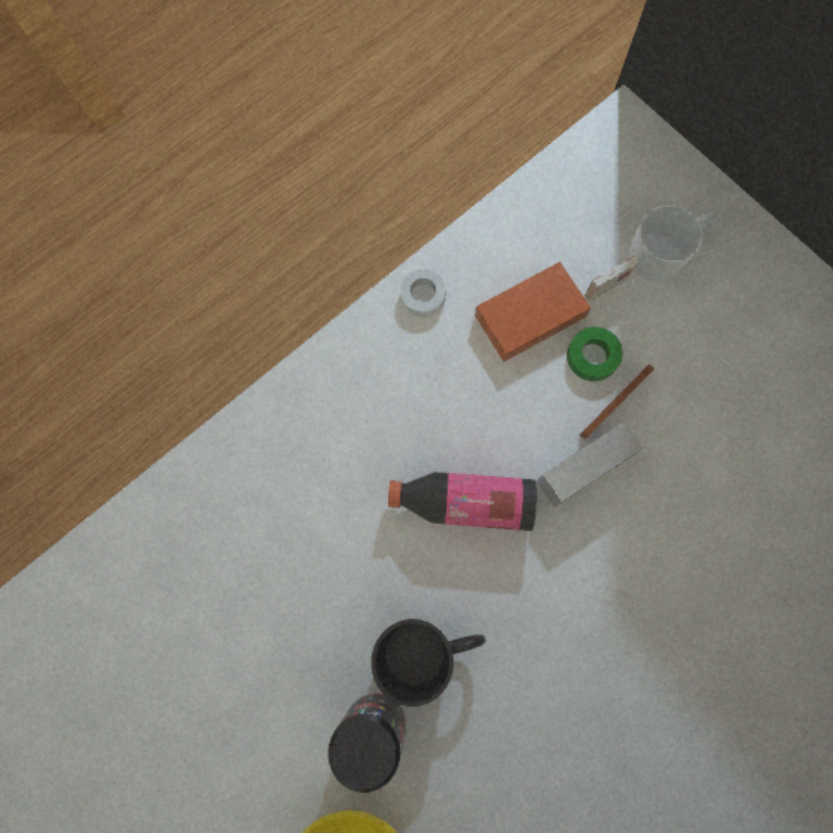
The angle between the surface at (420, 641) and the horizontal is 0°.
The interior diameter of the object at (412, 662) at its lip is 73 millimetres.
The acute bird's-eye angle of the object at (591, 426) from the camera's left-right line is 45°.
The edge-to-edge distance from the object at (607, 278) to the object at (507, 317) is 14 millimetres.
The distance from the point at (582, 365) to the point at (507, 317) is 104 millimetres.
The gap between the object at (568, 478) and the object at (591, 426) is 9 millimetres.
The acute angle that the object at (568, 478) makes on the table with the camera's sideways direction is 33°.
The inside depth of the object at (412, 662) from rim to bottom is 72 millimetres.
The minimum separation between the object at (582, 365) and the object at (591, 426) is 22 millimetres.
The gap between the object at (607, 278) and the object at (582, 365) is 39 millimetres.
